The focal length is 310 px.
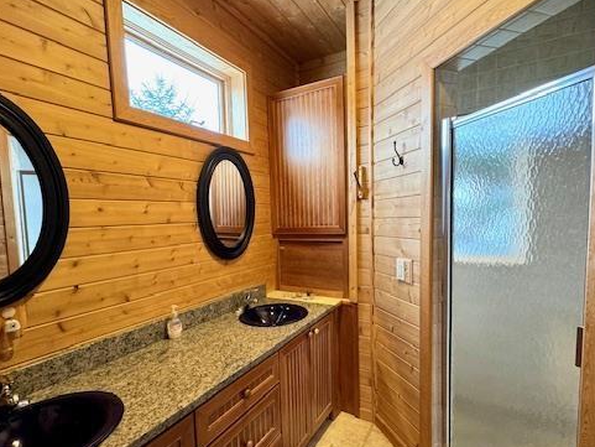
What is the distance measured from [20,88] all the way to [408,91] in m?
1.72

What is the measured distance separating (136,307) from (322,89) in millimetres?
1850

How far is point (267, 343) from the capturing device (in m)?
1.47

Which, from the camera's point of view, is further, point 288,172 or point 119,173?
point 288,172

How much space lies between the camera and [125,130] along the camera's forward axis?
145 centimetres

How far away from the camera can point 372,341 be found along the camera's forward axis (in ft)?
6.95

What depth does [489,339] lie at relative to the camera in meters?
1.35

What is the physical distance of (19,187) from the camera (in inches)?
43.2

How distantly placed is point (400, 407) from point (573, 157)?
5.09ft

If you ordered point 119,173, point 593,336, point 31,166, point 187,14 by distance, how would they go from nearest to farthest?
point 593,336 < point 31,166 < point 119,173 < point 187,14

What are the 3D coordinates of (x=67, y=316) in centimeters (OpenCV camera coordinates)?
(-92, 38, 119)

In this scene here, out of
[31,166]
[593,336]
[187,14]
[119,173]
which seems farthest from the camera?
[187,14]

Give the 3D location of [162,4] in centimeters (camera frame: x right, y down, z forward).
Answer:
(-70, -112, 168)

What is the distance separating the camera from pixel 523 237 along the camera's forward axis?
1.23m

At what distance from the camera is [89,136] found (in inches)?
51.6

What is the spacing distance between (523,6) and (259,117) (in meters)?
1.67

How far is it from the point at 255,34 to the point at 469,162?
1.78 meters

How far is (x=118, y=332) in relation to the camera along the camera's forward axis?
136 centimetres

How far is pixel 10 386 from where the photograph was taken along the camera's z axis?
97cm

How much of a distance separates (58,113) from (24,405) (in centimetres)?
106

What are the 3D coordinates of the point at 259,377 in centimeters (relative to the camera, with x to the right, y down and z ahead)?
(-18, 70, 136)

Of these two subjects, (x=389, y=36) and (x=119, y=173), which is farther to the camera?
(x=389, y=36)

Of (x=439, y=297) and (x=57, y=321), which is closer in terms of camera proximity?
(x=57, y=321)
